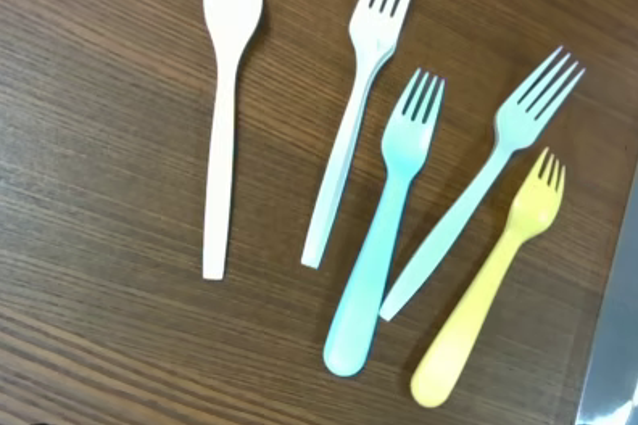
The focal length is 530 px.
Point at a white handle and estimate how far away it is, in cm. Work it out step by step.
Pixel: (335, 176)
Edge pixels: (305, 265), (370, 61)
Size in pixels = √((370 − 305)² + (265 − 61)²) = 214 px
True size ≈ 11.1 cm
Depth = focal length × true size ÷ size in pixels = 530 × 11.1 ÷ 214 = 27.5 cm
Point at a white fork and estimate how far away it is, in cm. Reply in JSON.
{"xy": [231, 8], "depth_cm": 24.6}
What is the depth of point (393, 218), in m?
0.26
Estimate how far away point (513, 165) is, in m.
0.29
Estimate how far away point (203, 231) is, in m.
0.25
